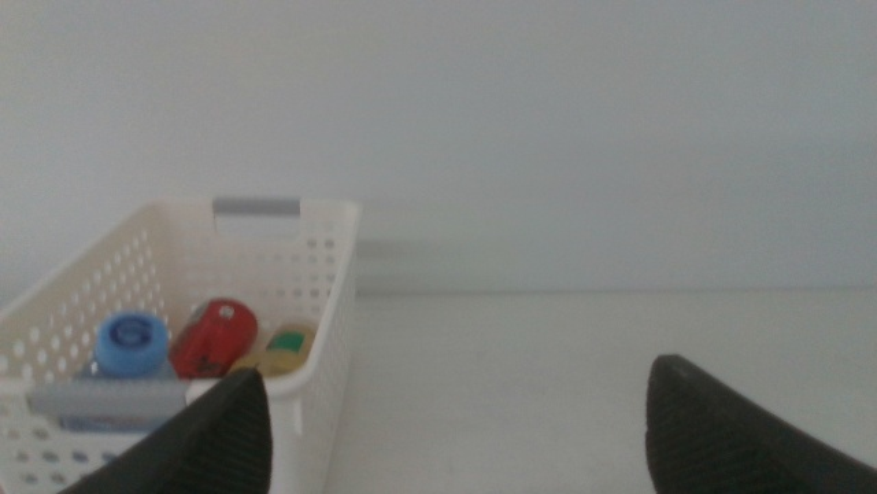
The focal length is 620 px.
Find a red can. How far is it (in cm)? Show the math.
Location: (214, 338)
Edge pixels: (188, 324), (237, 359)
Size in the image = √((237 − 188)² + (359 − 324)²) = 60 px
True size ≈ 4.9 cm
Depth = focal length × true size ÷ size in the image = 620 × 4.9 ÷ 60 = 50.6 cm
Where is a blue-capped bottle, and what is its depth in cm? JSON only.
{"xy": [132, 342], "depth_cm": 30.0}
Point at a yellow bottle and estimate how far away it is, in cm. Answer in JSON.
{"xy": [281, 351], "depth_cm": 46.5}
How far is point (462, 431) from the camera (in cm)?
48.0
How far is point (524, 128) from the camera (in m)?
0.609
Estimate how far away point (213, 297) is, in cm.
55.7
